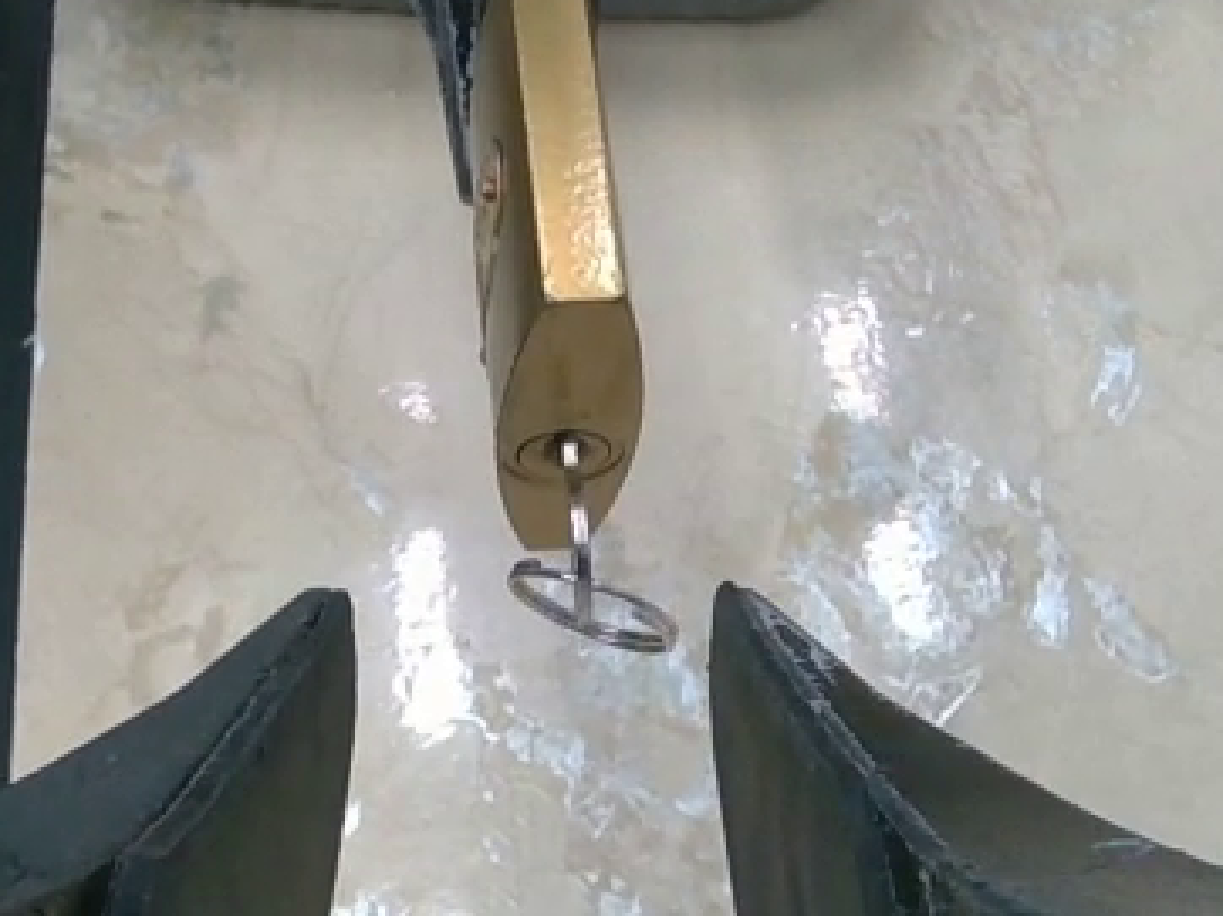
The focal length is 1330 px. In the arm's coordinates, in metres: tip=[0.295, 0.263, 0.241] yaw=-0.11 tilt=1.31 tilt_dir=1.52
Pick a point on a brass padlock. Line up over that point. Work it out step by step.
Brass padlock: at (562, 343)
Where the gripper would land: (695, 873)
Offset right in the image ≈ 0.008 m, ignoring height (the point only appears left of the landing spot because of the viewpoint)
Offset up in the image ≈ 0.023 m
Image right, in the arm's axes = (cos(yaw), sin(yaw)) = (cos(-0.11), sin(-0.11)) = (0.994, -0.110)
Image up, in the arm's axes = (-sin(yaw), cos(yaw)) = (0.110, 0.994)
Move = offset right * image right + offset up * image up = 0.008 * (0.994, -0.110) + 0.023 * (0.110, 0.994) = (0.010, 0.022) m
Goal = tip + move = (0.295, 0.263) + (0.010, 0.022) = (0.305, 0.285) m
Length of the move = sqrt(0.010^2 + 0.022^2) = 0.024 m
Lined up to begin with (within 0.02 m)? 0.024 >= 0.02, so no
